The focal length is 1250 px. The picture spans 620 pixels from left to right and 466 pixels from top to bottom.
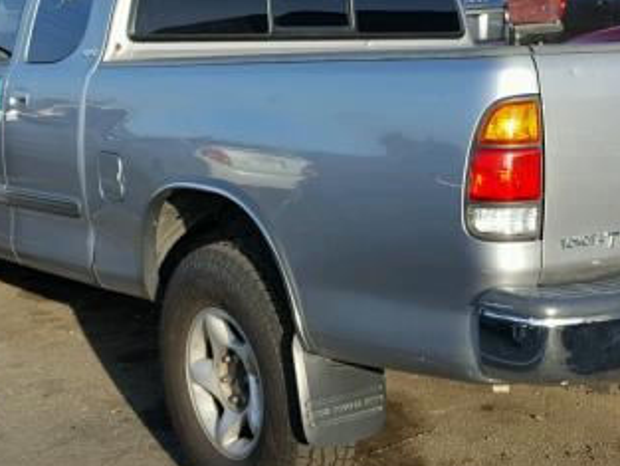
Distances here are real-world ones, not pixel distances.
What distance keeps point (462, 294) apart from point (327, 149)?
1.99ft

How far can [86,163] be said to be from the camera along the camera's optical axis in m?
4.70

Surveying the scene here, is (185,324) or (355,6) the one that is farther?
(355,6)

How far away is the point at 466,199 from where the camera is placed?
10.6 feet

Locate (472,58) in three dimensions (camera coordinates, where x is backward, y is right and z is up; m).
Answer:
(-3.26, 0.43, 0.46)

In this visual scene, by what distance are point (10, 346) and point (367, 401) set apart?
2891 mm

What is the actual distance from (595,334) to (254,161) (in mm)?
1211

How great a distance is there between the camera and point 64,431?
5.15 m

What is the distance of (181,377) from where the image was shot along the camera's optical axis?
442 centimetres

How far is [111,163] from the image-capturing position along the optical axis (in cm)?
453

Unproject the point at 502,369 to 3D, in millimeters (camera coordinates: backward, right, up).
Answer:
(-3264, 502, -357)

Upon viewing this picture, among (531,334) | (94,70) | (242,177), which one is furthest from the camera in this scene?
(94,70)

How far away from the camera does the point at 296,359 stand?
3828mm

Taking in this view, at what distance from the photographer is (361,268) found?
11.6ft

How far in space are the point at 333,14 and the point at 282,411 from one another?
1.94 metres

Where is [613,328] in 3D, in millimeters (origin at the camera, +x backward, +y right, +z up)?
(-3226, 788, -248)

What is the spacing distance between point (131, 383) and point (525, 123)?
295cm

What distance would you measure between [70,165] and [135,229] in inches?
19.3

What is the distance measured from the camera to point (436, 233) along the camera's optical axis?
10.9 feet

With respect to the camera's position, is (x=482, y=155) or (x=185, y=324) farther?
(x=185, y=324)

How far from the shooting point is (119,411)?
5319mm

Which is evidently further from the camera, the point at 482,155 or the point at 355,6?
the point at 355,6

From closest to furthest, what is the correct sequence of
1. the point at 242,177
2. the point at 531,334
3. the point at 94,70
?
1. the point at 531,334
2. the point at 242,177
3. the point at 94,70
